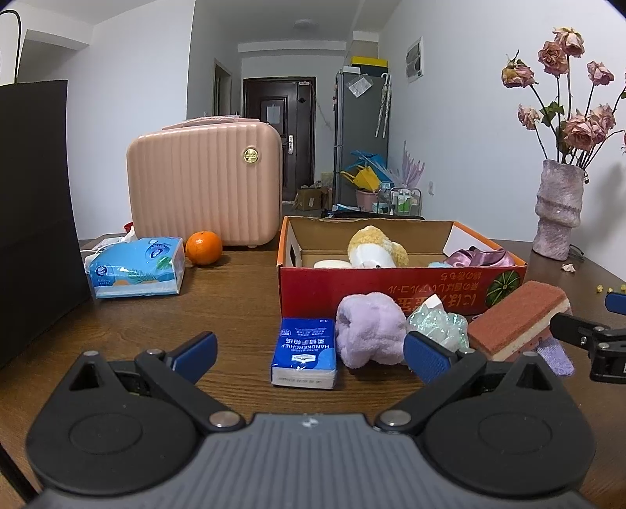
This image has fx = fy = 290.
Is the camera more than 3 feet away from the spot at x=455, y=56? Format: JSON -> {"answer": true}
The spot at x=249, y=333 is how far from the camera? In feet, please. Format: JSON -> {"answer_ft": 1.0}
I'm trying to figure out if the spot at x=336, y=125 or the spot at x=146, y=90 is closer to the camera. Which? Format: JSON -> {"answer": "spot at x=146, y=90"}
Need the farther of the spot at x=369, y=143 and the spot at x=192, y=89 from the camera. Format: JSON -> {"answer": "spot at x=369, y=143"}
